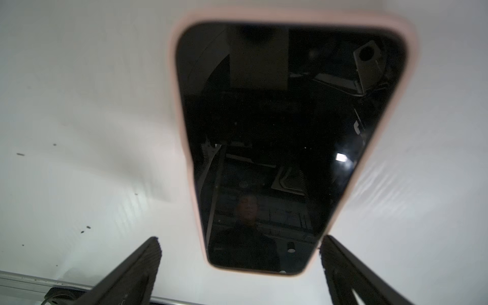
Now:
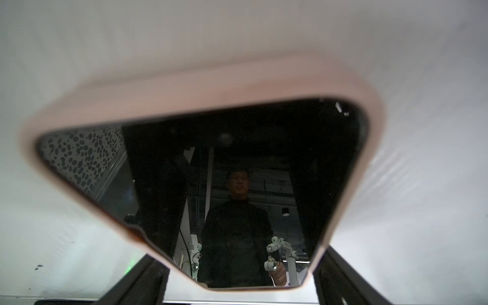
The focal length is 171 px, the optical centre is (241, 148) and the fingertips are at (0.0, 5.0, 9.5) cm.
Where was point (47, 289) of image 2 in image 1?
[73, 268]
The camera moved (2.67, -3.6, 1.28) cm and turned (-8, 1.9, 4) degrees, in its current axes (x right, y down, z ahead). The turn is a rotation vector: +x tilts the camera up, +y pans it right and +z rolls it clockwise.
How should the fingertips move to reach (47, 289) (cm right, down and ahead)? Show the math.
In image 1: (73, 268)
Lens distortion: small
Without the rotation = (73, 268) rotated by (8, -1.9, -4) degrees = (85, 249)
Parallax in y = 249 - 289 = -40 px
Pixels from centre = 249 - 148 = 101 px
Depth = (focal length × move down - pixels from centre × move ahead) / parallax = (171 × (-3.6) - 101 × 1.28) / (-40) = (-615.6 - 129.28) / (-40) = -744.88 / (-40) = 18.6 cm
Right of the camera ≈ -21.1 cm
Down from the camera ≈ 14.4 cm
Offset = (right, down, depth) - fingertips = (-21.1, 14.4, 18.6) - (0.0, 5.0, 9.5) = (-21.1, 9.4, 9.1) cm
Between the fingers? no
